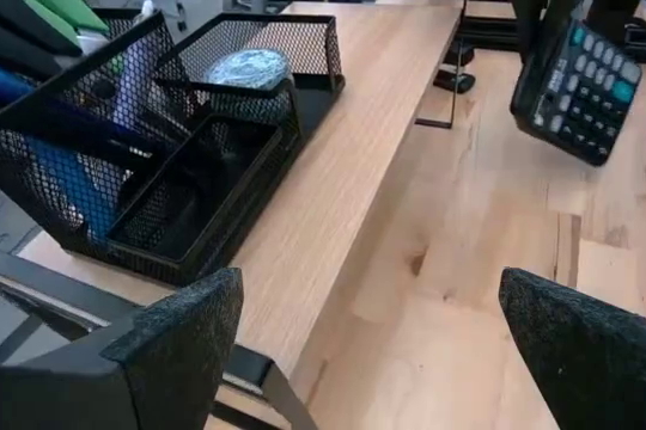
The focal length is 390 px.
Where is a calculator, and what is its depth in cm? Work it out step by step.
Pixel: (580, 77)
Edge pixels: (550, 143), (601, 37)
Apparent span = √((601 - 550)² + (143 - 37)²) = 118 px
Physical span ≈ 10.6 cm
Depth = focal length × physical span / apparent span = 390 × 10.6 / 118 = 35.0 cm
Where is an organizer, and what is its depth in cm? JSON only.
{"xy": [139, 154], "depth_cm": 21.3}
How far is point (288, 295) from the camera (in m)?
0.195
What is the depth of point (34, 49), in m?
0.165
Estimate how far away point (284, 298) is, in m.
0.195
